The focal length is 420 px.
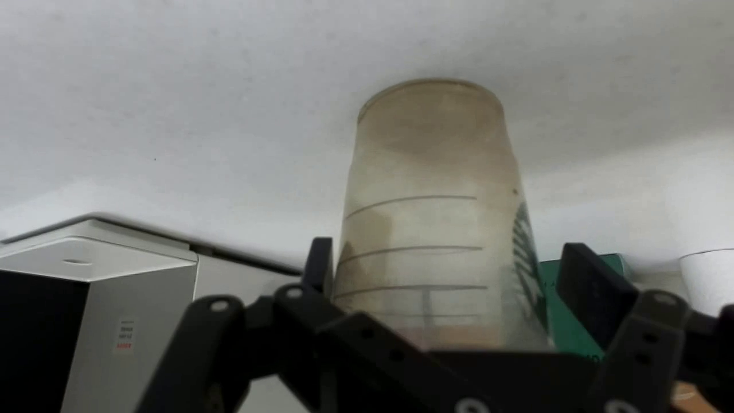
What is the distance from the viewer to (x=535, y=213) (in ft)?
1.012

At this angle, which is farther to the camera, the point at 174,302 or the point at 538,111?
the point at 174,302

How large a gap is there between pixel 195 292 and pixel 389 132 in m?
0.274

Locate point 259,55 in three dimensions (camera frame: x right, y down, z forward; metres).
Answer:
(-0.039, -0.055, 0.150)

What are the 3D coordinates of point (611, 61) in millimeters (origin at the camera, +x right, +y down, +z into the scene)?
(88, -54, 153)

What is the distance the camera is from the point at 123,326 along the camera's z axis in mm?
402

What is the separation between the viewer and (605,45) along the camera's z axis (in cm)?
14.5

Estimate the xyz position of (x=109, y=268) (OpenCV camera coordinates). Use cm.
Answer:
(-24.4, 5.6, 39.8)

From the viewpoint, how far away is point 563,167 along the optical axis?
23.6 centimetres

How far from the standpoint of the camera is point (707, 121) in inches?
7.56

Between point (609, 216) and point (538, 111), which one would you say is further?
point (609, 216)

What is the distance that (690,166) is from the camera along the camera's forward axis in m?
0.236

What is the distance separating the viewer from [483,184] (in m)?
0.148

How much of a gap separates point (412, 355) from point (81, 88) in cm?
16.9

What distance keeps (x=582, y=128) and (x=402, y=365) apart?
16.4 cm

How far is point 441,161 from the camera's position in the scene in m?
0.149

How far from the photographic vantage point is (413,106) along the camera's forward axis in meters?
0.160

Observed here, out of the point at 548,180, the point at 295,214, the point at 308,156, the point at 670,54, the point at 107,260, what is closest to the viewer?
the point at 670,54

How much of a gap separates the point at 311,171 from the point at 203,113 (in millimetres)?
73

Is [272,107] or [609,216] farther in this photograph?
[609,216]

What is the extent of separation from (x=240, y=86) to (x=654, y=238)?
1.211ft

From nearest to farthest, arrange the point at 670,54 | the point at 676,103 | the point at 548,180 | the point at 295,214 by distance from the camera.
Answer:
the point at 670,54
the point at 676,103
the point at 548,180
the point at 295,214

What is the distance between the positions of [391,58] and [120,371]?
1.275ft
